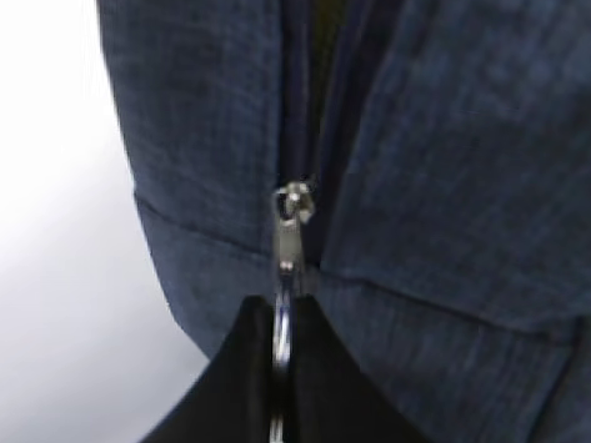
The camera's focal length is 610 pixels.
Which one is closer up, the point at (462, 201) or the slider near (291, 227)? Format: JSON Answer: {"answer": "point at (462, 201)"}
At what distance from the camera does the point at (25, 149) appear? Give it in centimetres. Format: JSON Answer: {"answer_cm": 31.2}
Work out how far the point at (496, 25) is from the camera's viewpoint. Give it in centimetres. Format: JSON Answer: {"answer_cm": 7.0}
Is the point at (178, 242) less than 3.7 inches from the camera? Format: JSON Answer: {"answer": false}
